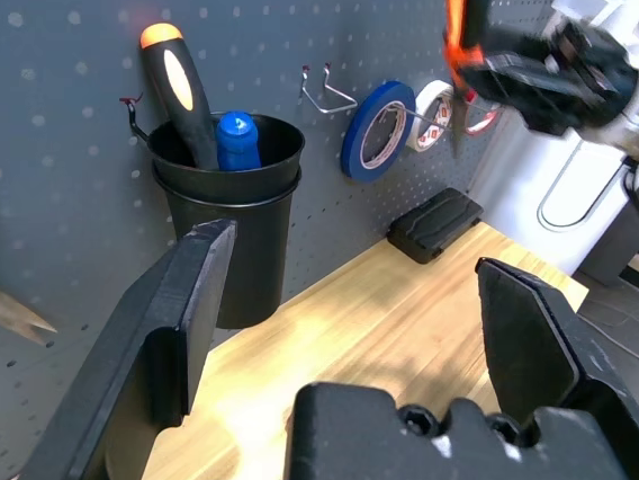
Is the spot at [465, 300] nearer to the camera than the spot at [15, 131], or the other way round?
The spot at [15, 131].
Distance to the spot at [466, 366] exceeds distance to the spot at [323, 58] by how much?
15.9 cm.
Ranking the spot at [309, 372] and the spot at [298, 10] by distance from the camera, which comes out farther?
The spot at [309, 372].
